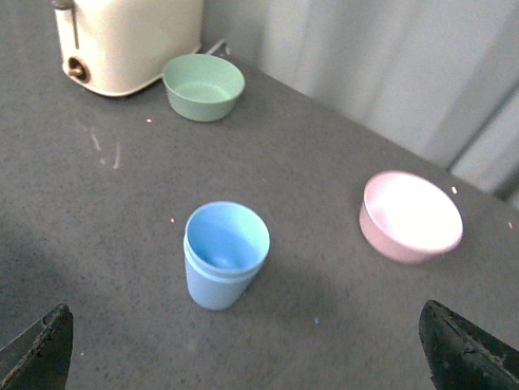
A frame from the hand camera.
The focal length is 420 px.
How wide does the hand have to open to take the pink bowl? Reply in plain English. It's about 11.6 cm across.
The pink bowl — depth? Reply in plain English. About 54.4 cm.
